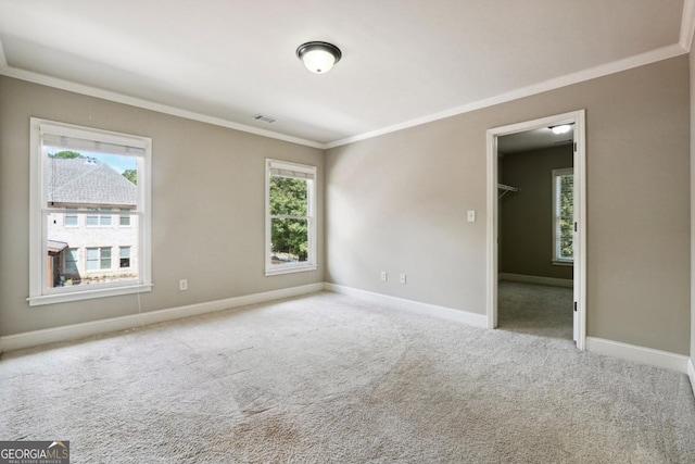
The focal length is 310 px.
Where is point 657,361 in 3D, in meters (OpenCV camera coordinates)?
(2.46, 1.03, 2.49)

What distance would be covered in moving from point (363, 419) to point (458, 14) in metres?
2.61

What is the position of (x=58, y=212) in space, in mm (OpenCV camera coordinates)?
(-2809, -190, 3045)

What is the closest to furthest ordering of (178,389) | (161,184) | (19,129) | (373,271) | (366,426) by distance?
(366,426) < (178,389) < (19,129) < (161,184) < (373,271)

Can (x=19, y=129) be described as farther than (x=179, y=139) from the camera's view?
No

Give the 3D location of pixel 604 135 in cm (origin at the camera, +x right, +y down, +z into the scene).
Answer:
(225, -85, 274)

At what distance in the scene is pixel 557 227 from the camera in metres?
5.93

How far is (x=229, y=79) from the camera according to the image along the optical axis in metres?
3.02

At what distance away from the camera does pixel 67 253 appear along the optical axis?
314 cm

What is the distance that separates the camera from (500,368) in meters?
2.47

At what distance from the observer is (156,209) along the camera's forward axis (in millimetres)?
3623

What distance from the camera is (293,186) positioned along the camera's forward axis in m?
5.09

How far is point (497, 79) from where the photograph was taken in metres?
2.99

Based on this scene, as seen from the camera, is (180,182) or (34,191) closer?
(34,191)

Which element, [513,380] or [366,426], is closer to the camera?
[366,426]

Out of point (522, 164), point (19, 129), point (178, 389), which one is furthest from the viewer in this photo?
point (522, 164)

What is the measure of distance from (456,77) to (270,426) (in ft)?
10.4

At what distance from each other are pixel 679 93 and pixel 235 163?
178 inches

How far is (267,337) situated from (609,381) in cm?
284

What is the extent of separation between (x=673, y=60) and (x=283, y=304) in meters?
4.62

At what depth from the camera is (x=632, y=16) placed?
2.08 m

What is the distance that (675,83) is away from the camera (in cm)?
246

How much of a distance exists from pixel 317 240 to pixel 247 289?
1442 mm
